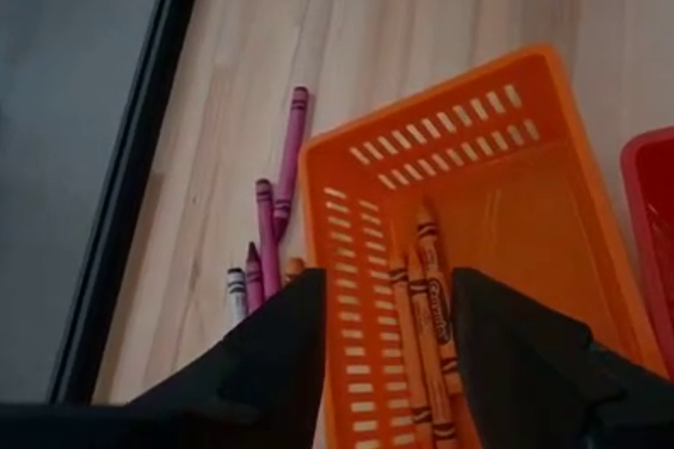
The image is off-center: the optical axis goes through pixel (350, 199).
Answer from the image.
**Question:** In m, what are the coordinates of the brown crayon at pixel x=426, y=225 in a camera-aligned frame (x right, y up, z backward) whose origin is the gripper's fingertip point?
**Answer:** (0.025, 0.007, -0.145)

